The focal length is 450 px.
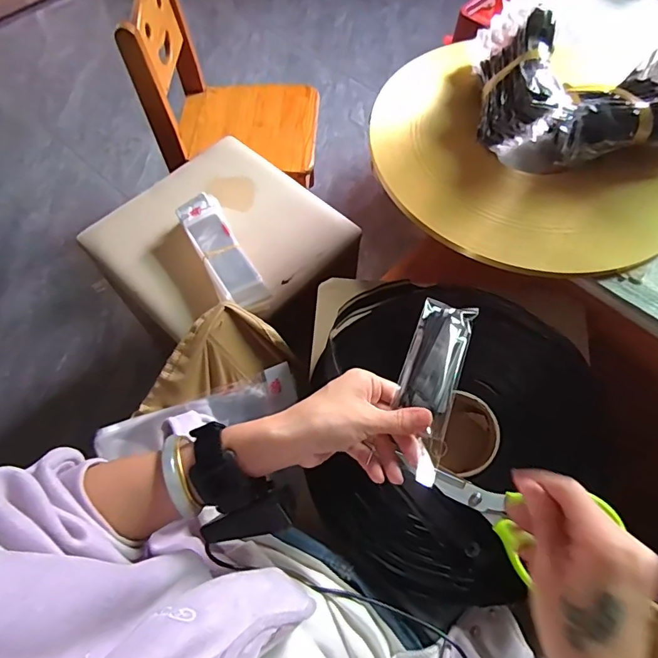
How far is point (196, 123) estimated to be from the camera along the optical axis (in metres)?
0.969

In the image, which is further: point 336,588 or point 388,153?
point 388,153

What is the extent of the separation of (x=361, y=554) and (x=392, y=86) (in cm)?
54.7

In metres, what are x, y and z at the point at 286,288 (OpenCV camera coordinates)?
(-0.063, -0.061, 0.676)

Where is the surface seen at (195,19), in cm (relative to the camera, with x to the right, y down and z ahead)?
(-50.3, -116.8, 170.4)

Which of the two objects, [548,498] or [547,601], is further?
[548,498]

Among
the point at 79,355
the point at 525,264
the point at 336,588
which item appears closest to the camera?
the point at 336,588

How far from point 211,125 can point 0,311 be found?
0.652 meters

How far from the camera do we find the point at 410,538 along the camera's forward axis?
1.324ft

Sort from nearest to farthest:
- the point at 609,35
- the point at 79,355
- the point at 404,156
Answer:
the point at 404,156
the point at 609,35
the point at 79,355

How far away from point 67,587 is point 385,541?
0.259 meters

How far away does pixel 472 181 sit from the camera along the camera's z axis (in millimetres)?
509

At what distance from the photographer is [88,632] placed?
0.807ft

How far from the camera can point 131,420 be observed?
456 millimetres

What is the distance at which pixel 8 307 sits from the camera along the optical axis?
1.061 metres

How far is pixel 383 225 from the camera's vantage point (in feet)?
3.919

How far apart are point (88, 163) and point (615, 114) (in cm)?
133.7

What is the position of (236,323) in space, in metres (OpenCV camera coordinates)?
(-0.102, -0.006, 0.498)

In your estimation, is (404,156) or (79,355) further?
(79,355)

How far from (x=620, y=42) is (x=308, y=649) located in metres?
0.834

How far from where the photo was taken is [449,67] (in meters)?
0.595

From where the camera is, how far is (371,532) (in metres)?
0.408

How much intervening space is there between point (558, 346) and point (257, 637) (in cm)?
37.1
